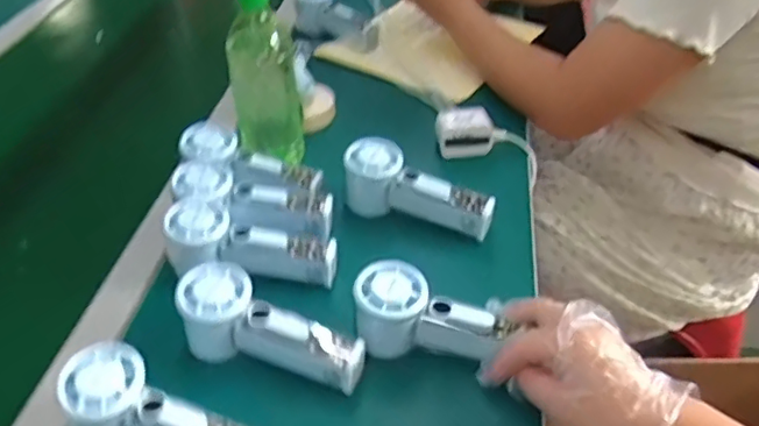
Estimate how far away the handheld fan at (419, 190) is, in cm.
66.5
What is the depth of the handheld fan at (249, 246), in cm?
60.9
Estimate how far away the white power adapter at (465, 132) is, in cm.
76.8
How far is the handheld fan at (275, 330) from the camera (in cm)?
53.0
